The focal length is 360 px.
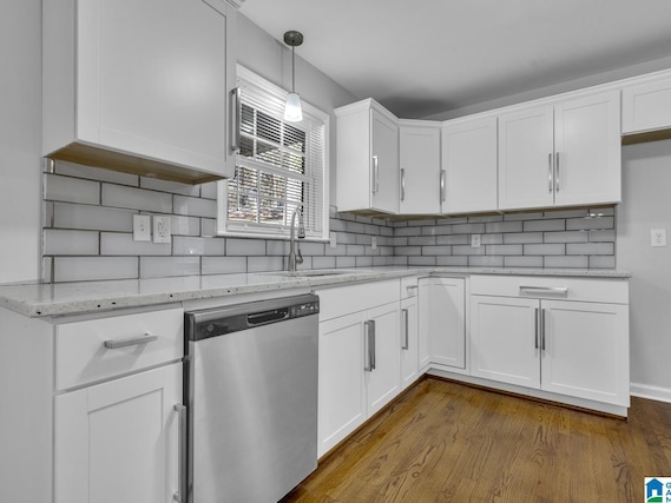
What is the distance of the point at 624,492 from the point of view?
5.09 feet

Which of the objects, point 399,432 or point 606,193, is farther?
point 606,193

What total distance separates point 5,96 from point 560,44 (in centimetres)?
301

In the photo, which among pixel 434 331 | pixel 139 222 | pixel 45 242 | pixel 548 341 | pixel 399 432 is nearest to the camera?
pixel 45 242

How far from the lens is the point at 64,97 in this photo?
117cm

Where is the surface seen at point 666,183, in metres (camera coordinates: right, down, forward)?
(2.34, -0.48, 2.57)

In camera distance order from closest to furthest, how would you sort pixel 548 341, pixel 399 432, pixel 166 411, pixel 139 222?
pixel 166 411 → pixel 139 222 → pixel 399 432 → pixel 548 341

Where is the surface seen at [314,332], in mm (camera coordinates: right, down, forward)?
(-93, 357, 1589)

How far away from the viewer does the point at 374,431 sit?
6.83 feet

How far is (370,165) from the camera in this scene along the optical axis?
2.76 meters

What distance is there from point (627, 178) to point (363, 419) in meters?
2.58

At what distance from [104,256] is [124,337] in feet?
2.13

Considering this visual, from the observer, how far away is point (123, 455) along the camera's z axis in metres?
0.97

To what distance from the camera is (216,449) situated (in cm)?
116

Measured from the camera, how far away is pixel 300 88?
254cm

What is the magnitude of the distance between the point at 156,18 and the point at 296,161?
4.45 feet

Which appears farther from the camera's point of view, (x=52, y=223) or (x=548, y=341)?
(x=548, y=341)

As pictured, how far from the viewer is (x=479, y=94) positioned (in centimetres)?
317

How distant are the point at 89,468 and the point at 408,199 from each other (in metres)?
2.76

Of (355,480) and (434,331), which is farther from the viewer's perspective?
(434,331)

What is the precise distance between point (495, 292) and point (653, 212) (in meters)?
1.26

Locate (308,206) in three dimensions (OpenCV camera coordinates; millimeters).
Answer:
(-201, -333, 2689)

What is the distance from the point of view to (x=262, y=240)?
222 cm
